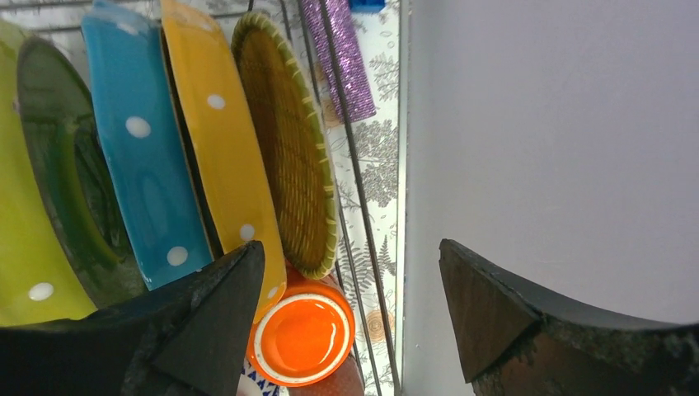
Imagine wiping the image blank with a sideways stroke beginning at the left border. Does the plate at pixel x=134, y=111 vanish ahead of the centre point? Yes.
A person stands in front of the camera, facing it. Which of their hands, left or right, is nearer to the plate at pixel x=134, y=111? Right.
